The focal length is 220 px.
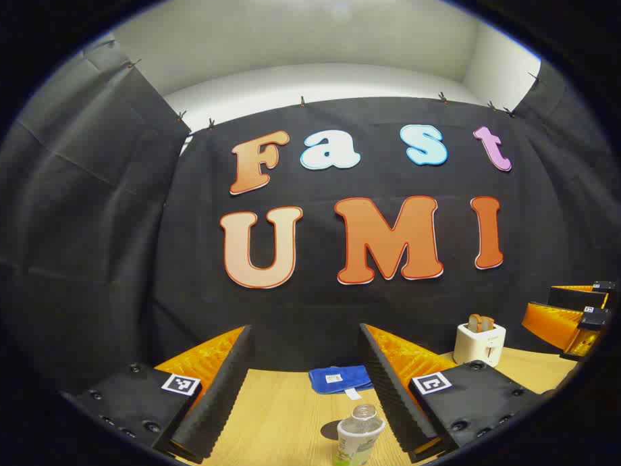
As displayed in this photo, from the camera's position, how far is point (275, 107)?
1066 mm

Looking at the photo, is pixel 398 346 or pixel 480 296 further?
pixel 480 296

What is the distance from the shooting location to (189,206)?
788mm

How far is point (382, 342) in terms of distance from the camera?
11.0cm

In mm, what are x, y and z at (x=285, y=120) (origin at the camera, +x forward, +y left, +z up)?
(928, 120, 630)

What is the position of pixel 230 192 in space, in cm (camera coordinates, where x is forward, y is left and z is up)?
(81.9, 32.3, 18.9)

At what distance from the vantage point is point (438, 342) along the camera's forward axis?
58.5 centimetres

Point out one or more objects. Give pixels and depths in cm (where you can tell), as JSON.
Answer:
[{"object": "water bottle", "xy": [359, 435]}, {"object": "folded blue cloth", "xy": [339, 379], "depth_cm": 54.3}, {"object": "wooden table", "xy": [277, 421]}, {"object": "white toaster", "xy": [478, 343]}]

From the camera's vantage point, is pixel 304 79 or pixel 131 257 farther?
pixel 304 79

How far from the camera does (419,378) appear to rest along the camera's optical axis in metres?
0.064

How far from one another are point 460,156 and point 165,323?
1507mm

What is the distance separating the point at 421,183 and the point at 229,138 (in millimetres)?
912

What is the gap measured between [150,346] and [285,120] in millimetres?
1283

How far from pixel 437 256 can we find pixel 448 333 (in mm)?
334

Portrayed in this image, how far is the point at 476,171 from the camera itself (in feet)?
2.322

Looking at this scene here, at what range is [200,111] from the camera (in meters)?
1.185

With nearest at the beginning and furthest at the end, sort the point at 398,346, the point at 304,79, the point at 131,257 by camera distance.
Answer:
the point at 398,346, the point at 131,257, the point at 304,79

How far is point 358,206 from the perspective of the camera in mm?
717
